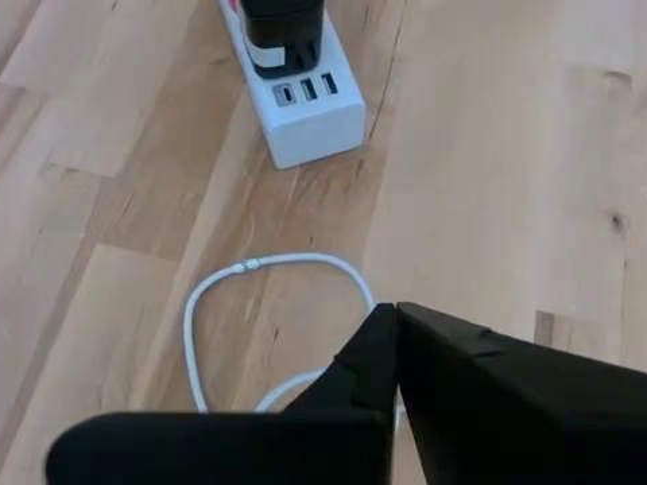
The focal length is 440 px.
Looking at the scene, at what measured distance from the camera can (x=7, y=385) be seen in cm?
20.5

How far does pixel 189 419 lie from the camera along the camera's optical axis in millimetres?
36

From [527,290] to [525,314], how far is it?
0.013 m

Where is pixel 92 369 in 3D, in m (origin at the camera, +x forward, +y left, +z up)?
(0.207, 0.106, -0.059)

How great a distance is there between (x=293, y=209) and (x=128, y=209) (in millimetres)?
84

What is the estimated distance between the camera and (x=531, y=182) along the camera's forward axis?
23.3 cm

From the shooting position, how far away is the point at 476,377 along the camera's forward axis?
0.060 m

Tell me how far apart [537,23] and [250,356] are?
260mm

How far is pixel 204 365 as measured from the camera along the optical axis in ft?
0.678

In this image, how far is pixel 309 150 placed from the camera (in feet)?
0.741

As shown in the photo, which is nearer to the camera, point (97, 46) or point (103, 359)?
point (103, 359)

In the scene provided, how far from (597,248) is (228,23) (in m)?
0.242

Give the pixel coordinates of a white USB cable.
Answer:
(248, 266)

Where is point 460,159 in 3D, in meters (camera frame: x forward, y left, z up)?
(0.237, -0.076, 0.046)

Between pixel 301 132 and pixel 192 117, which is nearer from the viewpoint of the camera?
pixel 301 132

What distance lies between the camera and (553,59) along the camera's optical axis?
0.256 metres

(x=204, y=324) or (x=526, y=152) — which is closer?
(x=204, y=324)

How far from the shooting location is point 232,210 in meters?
0.229
